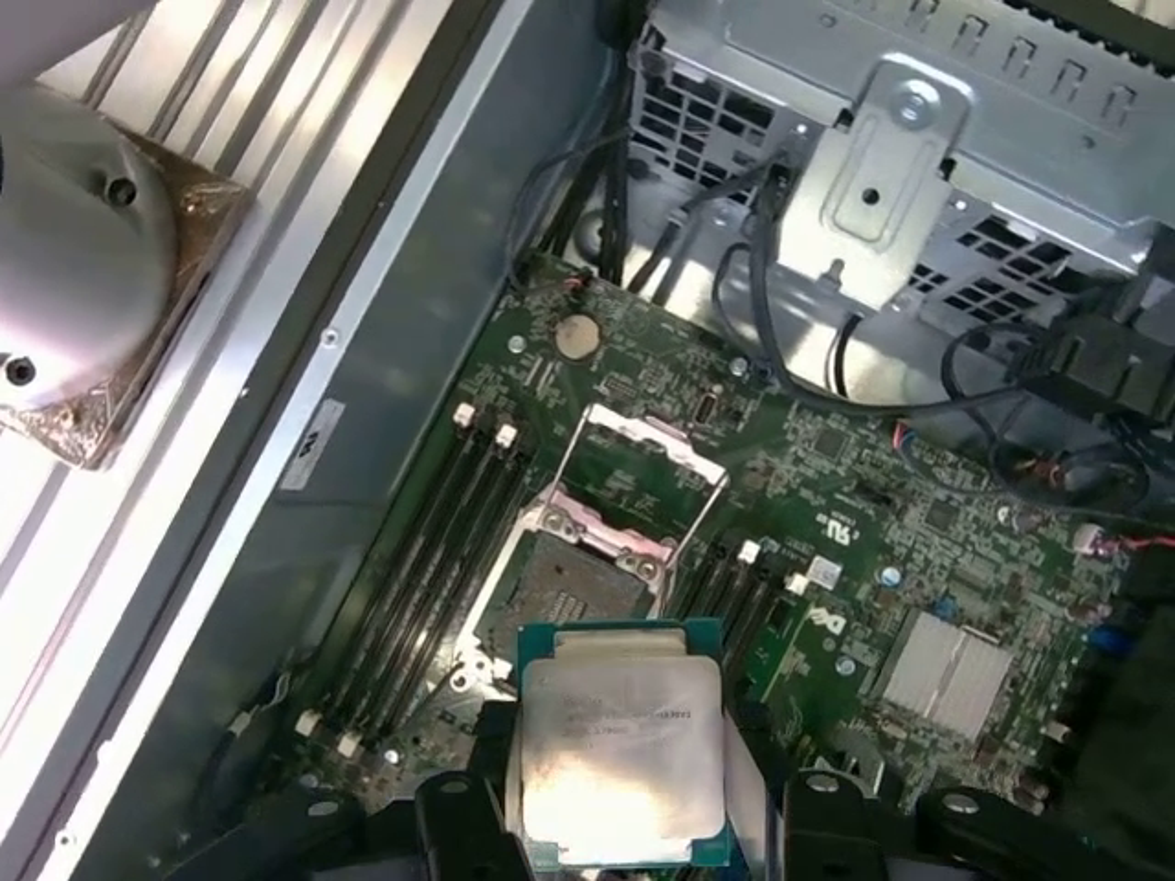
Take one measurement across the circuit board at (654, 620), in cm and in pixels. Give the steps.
True size ≈ 30.5 cm
Endpoints: (398, 496), (1032, 804)
Size in pixels = √((1032 - 398)² + (804 - 496)²) = 705 px
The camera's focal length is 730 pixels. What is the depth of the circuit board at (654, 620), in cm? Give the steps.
Depth = focal length · true size / size in pixels = 730 · 30.5 / 705 = 31.6 cm
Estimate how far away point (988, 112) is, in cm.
25.2
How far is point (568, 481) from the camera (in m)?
0.327
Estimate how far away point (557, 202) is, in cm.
34.8
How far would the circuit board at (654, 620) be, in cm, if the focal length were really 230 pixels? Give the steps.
Depth = focal length · true size / size in pixels = 230 · 30.5 / 705 = 10.0 cm
